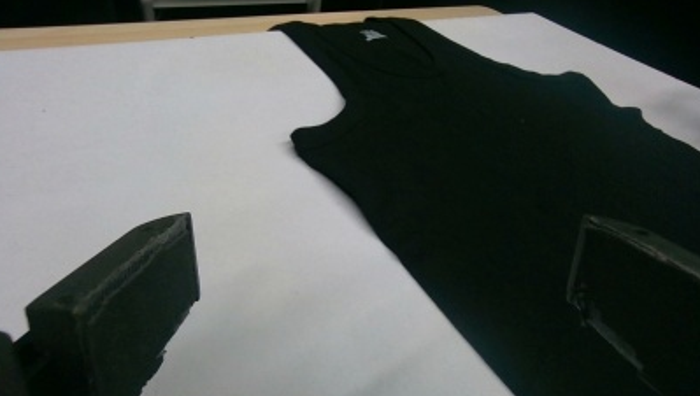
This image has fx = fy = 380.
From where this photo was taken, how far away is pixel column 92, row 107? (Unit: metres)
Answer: The camera is 0.262 m from pixel column 92, row 107.
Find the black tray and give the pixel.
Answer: I'd need a view that shows the black tray, and this one doesn't.
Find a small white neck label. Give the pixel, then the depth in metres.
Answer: column 372, row 34, 0.455 m
